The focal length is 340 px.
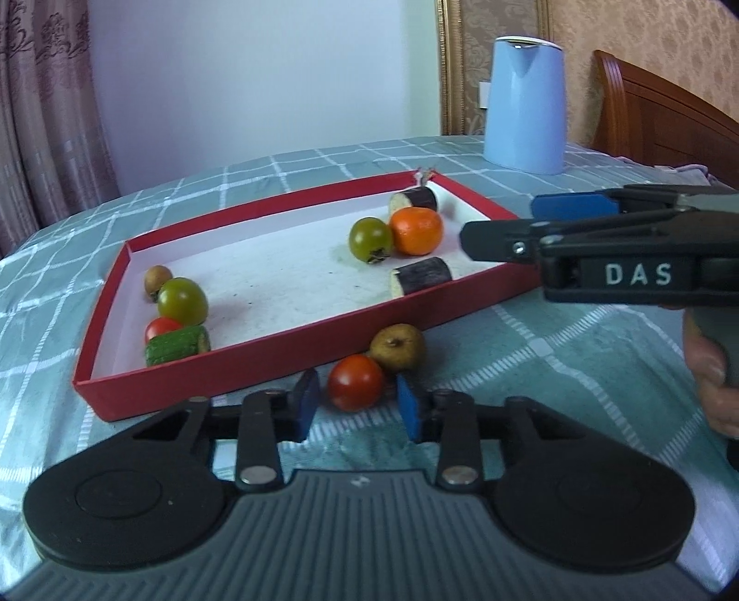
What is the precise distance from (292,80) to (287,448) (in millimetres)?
1146

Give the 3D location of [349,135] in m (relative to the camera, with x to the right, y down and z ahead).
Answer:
(-0.039, -0.540, 1.094)

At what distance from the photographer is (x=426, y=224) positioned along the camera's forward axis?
0.865 ft

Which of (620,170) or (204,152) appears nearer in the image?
(620,170)

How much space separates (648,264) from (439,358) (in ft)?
0.422

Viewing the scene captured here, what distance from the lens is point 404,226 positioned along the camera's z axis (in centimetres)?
26.4

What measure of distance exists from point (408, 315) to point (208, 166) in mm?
1183

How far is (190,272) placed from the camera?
27.3 centimetres

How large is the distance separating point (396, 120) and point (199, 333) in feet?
3.644

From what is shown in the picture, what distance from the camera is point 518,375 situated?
16.9cm

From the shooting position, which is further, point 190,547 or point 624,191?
point 624,191

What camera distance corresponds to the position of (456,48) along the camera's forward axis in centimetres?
82.5

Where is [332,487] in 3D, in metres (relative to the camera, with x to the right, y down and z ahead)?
(-0.005, 0.037, 0.058)

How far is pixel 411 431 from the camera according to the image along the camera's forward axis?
102 millimetres

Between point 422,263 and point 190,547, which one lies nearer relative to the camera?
point 190,547

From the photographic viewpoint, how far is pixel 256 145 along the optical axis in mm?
1082

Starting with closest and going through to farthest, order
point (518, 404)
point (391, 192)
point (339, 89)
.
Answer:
point (518, 404), point (391, 192), point (339, 89)

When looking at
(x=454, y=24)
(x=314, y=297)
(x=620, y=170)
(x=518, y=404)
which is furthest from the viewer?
(x=454, y=24)

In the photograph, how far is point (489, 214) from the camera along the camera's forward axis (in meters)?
0.286

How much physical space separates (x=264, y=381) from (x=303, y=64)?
1.112 metres

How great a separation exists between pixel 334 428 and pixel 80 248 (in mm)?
446

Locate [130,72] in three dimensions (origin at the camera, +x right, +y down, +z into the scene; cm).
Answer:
(-83.0, -79.6, 83.7)

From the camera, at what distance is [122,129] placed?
3.130 ft
